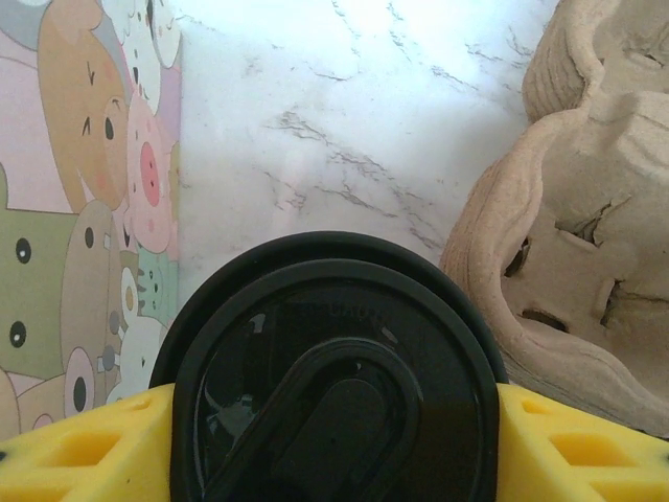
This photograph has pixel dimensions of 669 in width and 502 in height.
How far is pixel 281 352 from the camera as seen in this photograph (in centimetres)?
8.3

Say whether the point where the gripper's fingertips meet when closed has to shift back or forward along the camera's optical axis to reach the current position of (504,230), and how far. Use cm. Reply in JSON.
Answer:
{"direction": "forward", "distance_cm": 4.9}

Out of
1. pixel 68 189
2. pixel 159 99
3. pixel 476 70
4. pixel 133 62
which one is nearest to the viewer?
pixel 68 189

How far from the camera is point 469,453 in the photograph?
0.083 meters

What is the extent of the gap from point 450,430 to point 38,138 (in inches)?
4.45

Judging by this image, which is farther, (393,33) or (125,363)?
(393,33)

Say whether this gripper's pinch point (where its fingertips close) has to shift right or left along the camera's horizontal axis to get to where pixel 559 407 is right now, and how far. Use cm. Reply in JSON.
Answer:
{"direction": "right", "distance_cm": 4.4}

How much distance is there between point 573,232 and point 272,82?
0.179 m

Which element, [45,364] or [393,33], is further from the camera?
[393,33]

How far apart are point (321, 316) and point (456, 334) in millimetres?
28

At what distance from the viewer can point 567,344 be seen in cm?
13.4

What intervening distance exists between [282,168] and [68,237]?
5.22 inches

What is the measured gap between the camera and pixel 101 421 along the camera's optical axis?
0.244 feet

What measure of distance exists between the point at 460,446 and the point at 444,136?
0.193m

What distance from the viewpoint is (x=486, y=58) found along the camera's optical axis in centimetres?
25.5

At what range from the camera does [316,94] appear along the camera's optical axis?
0.239 metres

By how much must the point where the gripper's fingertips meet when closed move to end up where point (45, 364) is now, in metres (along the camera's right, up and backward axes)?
(-0.067, 0.010, -0.001)

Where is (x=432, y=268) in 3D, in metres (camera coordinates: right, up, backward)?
(0.022, -0.003, -0.094)

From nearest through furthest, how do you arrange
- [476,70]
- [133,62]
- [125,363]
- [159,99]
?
1. [125,363]
2. [133,62]
3. [159,99]
4. [476,70]

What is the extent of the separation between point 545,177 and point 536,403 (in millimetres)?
117

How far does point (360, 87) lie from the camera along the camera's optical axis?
0.795ft

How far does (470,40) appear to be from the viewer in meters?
0.257

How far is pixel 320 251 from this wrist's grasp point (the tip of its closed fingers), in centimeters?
3.6

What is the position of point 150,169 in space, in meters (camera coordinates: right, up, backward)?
(-0.082, 0.037, -0.182)

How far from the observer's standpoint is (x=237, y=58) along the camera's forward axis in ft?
0.789

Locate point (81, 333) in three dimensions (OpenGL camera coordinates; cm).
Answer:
(-6.9, -2.2, -11.2)
